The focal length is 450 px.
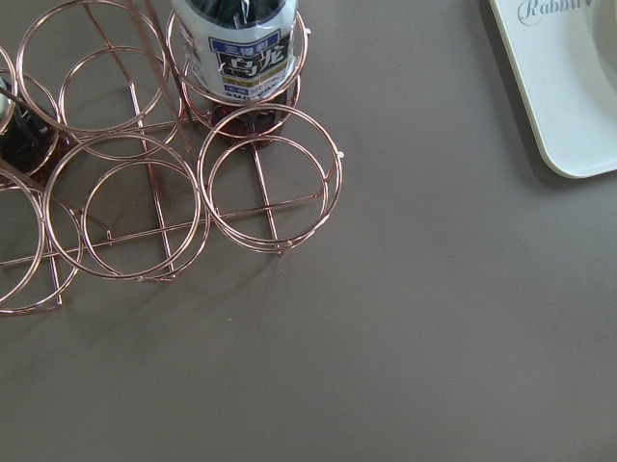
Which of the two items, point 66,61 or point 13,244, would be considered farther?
point 66,61

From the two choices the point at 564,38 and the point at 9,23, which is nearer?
the point at 9,23

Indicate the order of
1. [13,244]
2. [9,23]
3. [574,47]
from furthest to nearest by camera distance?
[574,47] > [9,23] > [13,244]

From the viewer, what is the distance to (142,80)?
15.13 inches

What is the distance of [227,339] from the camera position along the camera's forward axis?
0.363 m

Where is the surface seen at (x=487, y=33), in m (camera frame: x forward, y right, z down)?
(0.429, 0.171, -0.192)

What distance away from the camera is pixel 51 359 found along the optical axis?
1.133ft

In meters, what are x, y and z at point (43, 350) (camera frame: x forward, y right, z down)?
(0.346, -0.205, 0.091)

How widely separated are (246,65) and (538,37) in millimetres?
340

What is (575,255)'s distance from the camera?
408 mm

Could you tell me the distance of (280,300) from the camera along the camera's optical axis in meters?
0.372

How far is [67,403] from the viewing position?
34.2cm

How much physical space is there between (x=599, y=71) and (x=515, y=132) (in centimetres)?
11.3

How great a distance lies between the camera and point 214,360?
0.359 m

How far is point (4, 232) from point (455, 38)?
0.428 meters

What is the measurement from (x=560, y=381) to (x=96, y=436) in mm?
385

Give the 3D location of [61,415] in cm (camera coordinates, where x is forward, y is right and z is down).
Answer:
(34.1, -18.9, 13.9)

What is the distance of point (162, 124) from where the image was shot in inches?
14.85

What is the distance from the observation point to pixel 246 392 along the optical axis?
35.9 centimetres

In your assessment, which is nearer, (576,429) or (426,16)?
(576,429)

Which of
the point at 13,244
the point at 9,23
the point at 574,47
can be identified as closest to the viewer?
the point at 13,244

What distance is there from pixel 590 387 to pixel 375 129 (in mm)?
296

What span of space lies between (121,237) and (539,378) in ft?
1.221
